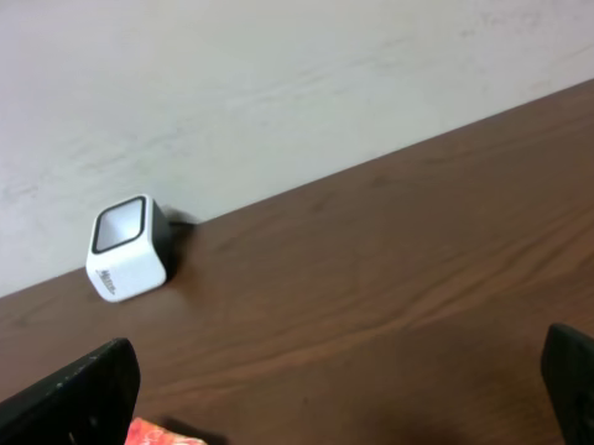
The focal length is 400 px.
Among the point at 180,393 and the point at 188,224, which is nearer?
the point at 180,393

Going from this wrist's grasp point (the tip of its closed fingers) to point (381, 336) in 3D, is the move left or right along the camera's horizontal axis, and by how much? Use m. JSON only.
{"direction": "right", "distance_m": 0.059}

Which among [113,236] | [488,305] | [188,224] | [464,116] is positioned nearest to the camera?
[488,305]

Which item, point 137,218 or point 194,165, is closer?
point 137,218

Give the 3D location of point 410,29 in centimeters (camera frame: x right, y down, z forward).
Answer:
(15.0, -25.5, 51.5)

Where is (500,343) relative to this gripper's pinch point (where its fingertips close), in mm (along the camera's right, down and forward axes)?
(131, 48, 169)

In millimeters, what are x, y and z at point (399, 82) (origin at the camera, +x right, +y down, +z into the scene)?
(143, -196, 547)

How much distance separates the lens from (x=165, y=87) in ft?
1.80

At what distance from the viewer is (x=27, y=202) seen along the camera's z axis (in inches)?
24.54

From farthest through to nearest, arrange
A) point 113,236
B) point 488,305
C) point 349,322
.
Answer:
point 113,236 → point 349,322 → point 488,305

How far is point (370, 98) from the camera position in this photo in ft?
1.83

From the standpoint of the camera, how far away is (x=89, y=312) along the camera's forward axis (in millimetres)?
526

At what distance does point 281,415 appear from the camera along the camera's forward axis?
0.29 metres

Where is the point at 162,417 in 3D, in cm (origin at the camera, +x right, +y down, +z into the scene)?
(-10.7, 15.7, 33.2)

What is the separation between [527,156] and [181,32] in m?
0.45

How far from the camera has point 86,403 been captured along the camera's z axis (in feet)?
0.26

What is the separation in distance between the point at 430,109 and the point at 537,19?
0.18 m

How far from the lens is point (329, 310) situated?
358mm

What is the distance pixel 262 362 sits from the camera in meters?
0.34

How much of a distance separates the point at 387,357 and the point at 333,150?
365 mm

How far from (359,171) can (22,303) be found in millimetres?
535

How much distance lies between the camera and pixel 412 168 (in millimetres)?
524

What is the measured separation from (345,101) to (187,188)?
0.874 feet

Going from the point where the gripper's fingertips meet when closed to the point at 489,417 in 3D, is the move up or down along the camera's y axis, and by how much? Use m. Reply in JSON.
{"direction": "down", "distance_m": 0.081}

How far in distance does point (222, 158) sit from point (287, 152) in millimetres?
96

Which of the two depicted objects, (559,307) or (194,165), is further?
(194,165)

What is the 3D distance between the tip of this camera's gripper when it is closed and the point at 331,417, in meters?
0.20
